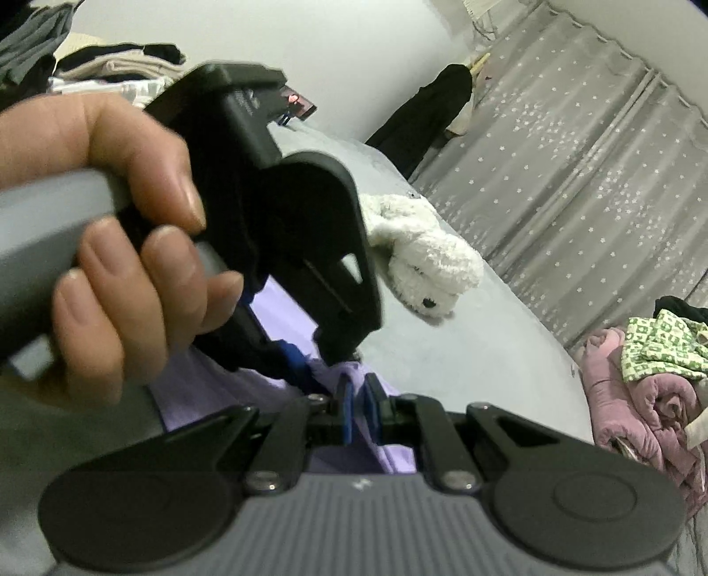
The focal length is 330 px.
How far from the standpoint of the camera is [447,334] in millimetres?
479

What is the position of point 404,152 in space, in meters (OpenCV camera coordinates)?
(0.337, -1.186, 2.389)

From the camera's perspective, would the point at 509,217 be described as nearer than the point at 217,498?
No

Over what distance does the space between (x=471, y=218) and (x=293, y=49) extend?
1698 millimetres

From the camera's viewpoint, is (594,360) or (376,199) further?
(594,360)

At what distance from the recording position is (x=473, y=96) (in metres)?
2.158

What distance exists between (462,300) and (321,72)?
164.8cm

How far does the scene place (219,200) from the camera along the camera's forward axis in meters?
0.112

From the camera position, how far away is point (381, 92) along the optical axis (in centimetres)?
198.4

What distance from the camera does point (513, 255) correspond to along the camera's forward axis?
2.150m

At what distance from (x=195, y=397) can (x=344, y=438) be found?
116 mm

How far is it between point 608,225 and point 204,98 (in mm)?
2502

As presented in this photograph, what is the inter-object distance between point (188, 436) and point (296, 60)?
1882 millimetres

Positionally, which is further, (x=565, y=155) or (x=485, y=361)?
(x=565, y=155)

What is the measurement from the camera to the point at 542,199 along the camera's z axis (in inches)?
79.36

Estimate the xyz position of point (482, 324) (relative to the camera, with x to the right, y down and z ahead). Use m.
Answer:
(0.245, 0.044, 0.635)

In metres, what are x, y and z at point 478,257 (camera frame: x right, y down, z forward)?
(0.175, -0.068, 0.471)

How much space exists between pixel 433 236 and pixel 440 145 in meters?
2.348

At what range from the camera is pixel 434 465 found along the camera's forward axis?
61mm

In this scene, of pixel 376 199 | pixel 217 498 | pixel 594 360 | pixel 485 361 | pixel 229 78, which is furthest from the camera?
pixel 594 360

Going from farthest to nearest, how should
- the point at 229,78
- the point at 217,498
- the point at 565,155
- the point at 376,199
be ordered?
the point at 565,155 → the point at 376,199 → the point at 229,78 → the point at 217,498

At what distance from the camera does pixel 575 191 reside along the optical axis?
185.7 centimetres

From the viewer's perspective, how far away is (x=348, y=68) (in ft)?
5.383
